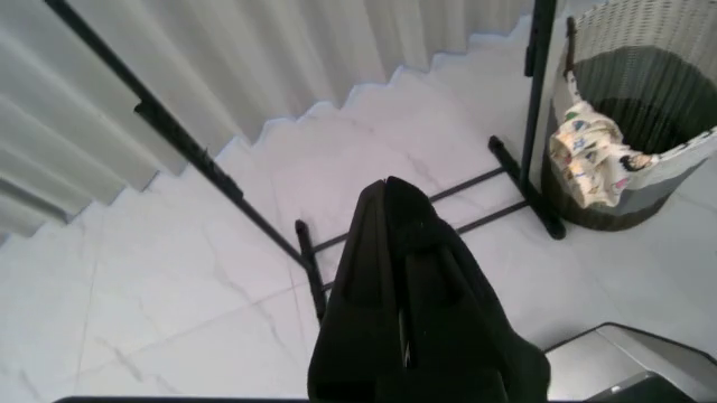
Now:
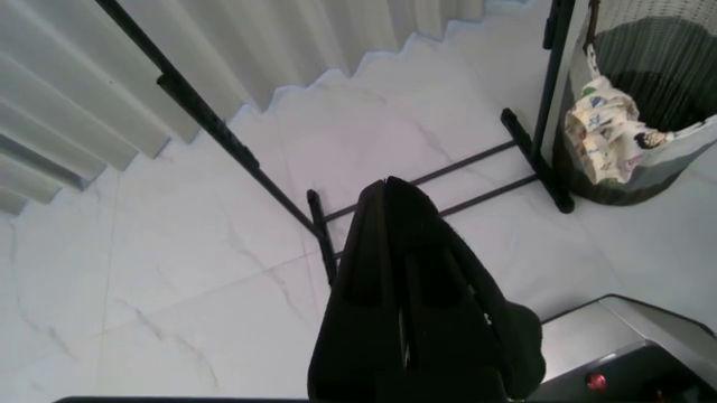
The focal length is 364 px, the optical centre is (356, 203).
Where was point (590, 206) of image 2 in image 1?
[582, 232]
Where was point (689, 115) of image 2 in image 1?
[672, 140]
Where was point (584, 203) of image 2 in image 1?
[575, 229]
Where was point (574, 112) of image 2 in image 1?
[558, 136]
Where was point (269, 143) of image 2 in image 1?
[258, 174]
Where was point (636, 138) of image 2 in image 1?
[622, 160]
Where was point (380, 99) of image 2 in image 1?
[368, 129]
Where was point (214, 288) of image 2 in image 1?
[198, 324]
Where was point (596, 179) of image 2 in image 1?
[585, 203]
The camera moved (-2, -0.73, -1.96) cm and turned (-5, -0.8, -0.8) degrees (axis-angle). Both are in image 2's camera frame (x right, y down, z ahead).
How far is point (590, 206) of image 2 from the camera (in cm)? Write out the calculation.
Match in image 1: (582, 232)
Lens distortion: small
Corrected for the turn = (582, 232) rotated by (5, 0.8, 0.8) degrees = (588, 203)
Parallax in y = 203 − 206 = -3 px, too small to triangulate
Estimated depth ≈ 103.0 cm
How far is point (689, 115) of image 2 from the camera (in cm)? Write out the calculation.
Match in image 1: (672, 140)
Lens distortion: small
Corrected for the turn = (672, 140) rotated by (5, 0.8, 0.8) degrees = (688, 110)
Parallax in y = 110 − 115 = -5 px, too small to triangulate
Estimated depth ≈ 92.6 cm
